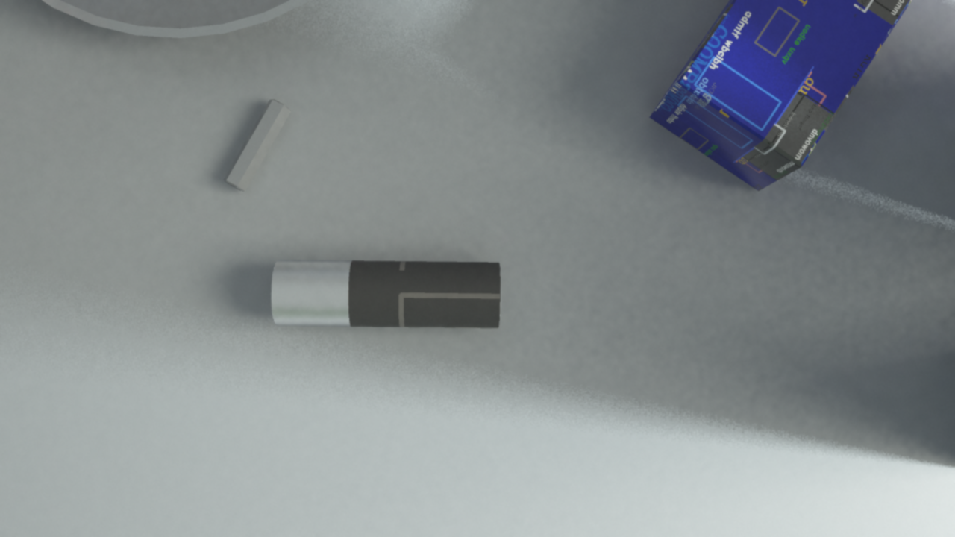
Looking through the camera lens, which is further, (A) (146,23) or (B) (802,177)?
(B) (802,177)

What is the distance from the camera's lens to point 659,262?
0.307 meters

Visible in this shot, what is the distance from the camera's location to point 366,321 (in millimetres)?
287

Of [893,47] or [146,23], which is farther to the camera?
[893,47]

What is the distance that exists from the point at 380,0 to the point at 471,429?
14.6 cm

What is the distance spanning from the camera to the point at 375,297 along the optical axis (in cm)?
28.3

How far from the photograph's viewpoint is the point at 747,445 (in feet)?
0.990

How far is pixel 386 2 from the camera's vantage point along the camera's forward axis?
0.314 m

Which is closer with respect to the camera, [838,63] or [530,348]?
[838,63]

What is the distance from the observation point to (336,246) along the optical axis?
305 millimetres

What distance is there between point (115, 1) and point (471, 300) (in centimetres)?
14.6

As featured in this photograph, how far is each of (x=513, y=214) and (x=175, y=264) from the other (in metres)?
0.112

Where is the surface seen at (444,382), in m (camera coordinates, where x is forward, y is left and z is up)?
(0.301, 0.011, -0.037)

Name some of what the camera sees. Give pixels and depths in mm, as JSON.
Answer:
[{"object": "battery", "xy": [386, 294], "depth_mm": 283}]

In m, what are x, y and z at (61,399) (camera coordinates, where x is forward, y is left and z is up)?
(0.298, 0.133, -0.042)

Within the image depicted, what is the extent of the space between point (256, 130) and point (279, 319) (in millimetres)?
63

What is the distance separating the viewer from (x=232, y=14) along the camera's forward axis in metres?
0.290

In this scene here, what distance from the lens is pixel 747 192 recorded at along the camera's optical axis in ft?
1.017
